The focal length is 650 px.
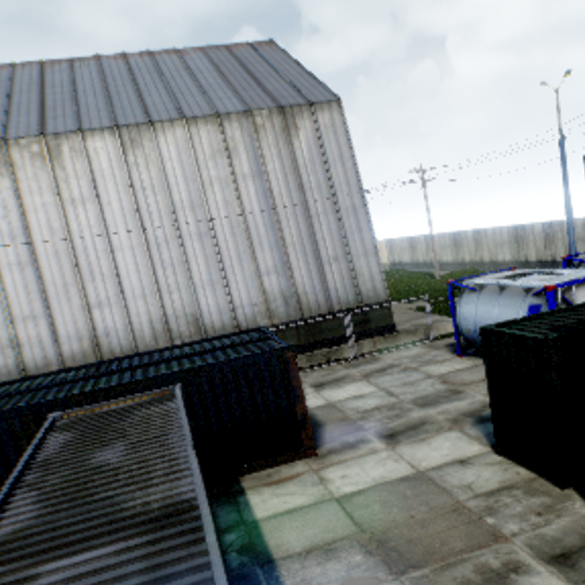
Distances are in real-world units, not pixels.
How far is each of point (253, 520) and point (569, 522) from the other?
645 cm

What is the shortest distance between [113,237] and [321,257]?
8.89 meters

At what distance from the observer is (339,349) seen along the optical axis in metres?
29.4

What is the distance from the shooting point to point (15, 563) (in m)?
6.67

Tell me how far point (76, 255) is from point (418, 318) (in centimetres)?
1610

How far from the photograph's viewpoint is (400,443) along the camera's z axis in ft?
53.4

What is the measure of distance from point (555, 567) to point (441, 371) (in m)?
14.0

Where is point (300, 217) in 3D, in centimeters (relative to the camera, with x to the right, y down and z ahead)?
(57, -324, 3077)

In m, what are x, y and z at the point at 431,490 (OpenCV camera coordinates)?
(2.92, 4.16, 12.98)

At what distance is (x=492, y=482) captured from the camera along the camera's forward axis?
12695 mm

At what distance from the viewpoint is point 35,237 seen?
2889 cm

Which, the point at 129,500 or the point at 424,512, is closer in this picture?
the point at 129,500

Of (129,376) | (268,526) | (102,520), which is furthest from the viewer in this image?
(129,376)

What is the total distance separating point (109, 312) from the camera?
28711mm

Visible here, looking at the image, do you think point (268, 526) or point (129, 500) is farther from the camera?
point (268, 526)

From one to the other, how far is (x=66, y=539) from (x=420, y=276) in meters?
56.7

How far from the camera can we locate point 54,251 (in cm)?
2889

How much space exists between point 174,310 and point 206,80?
13.2 m

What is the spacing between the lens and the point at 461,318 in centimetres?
2394

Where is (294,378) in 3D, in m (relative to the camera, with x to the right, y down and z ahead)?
(0.12, 2.24, 16.53)

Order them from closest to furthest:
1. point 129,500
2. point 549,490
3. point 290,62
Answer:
point 129,500 → point 549,490 → point 290,62

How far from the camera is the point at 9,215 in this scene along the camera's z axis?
28.9 m
